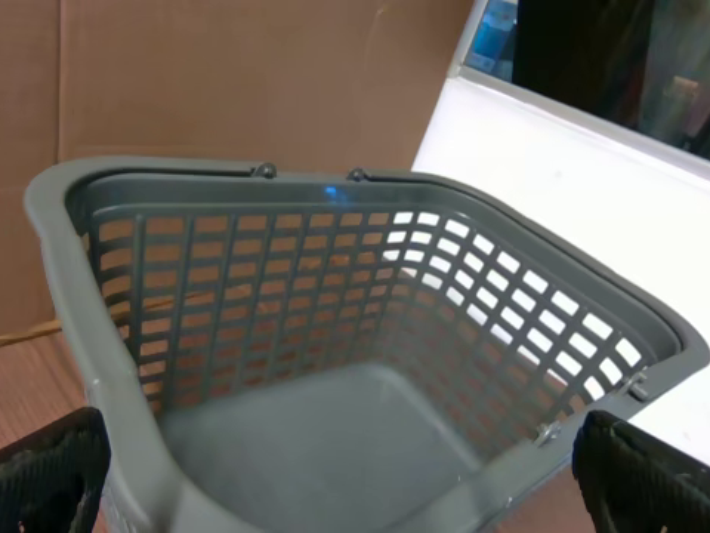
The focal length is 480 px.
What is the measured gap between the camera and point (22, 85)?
37.5 cm

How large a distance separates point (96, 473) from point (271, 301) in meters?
0.343

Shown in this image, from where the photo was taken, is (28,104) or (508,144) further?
(508,144)

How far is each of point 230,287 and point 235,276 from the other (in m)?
0.015

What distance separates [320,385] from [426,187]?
9.56 inches

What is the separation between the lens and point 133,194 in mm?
309

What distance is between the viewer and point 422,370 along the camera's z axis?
55.7 centimetres

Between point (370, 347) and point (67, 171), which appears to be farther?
point (370, 347)

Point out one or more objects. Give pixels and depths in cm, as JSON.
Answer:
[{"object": "grey basket", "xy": [351, 222], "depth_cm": 45.5}]

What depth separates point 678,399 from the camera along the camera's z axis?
685 mm

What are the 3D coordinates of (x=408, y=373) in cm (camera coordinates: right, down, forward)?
(6.3, 12.6, 57.0)

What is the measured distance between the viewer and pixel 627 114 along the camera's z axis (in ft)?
2.274

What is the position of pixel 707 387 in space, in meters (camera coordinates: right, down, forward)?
(0.477, 0.163, 0.660)

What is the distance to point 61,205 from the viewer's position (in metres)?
0.243

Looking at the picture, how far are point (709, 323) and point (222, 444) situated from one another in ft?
2.081

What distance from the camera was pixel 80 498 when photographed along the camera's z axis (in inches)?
3.34

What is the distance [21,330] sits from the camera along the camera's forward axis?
0.486 m

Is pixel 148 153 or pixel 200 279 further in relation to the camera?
pixel 148 153
